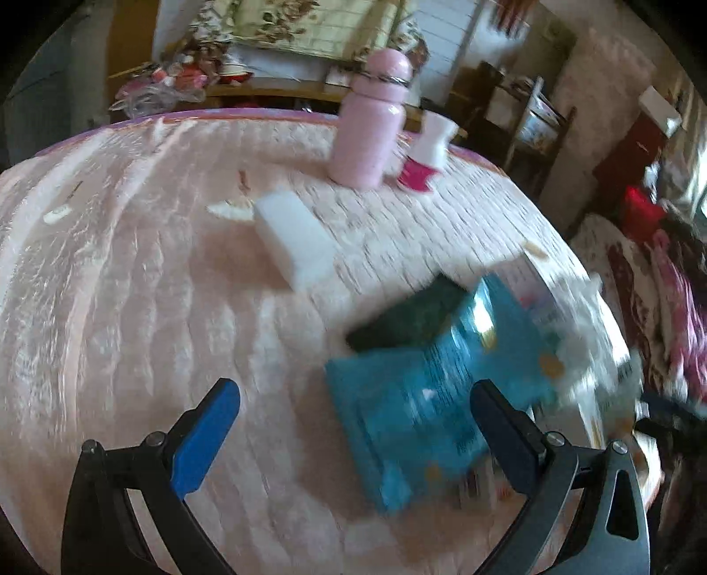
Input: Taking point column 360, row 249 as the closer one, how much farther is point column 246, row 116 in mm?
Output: 188
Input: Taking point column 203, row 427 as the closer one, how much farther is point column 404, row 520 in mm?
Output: 37
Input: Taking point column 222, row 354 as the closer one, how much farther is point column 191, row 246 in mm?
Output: 43
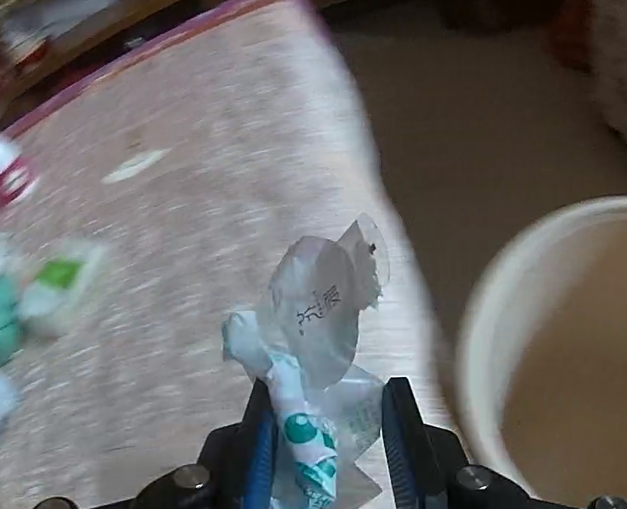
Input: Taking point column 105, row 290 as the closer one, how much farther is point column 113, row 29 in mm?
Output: 980
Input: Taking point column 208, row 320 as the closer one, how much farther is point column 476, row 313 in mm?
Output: 41
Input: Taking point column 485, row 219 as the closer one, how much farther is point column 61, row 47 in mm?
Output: 518
